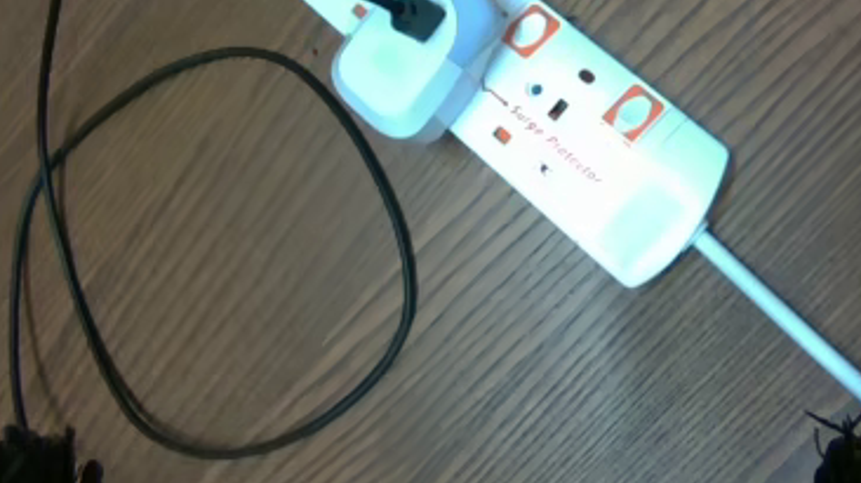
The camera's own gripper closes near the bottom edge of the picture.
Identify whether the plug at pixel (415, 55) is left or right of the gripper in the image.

Left.

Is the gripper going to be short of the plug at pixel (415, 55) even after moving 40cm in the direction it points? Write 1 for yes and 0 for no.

0

